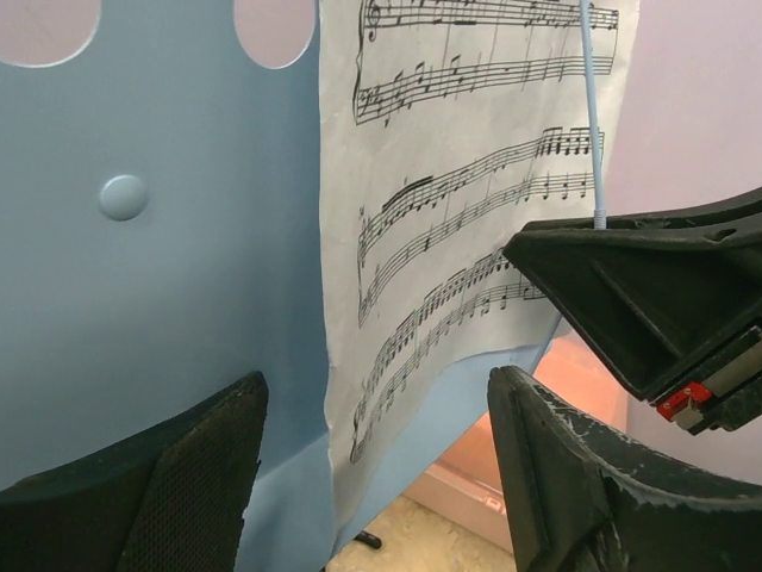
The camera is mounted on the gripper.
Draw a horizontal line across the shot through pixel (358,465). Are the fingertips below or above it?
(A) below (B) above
(B)
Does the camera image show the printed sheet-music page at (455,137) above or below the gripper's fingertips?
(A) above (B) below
(A)
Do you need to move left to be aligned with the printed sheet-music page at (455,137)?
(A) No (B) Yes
(A)
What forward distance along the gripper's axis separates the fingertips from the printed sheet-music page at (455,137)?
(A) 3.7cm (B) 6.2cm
(B)
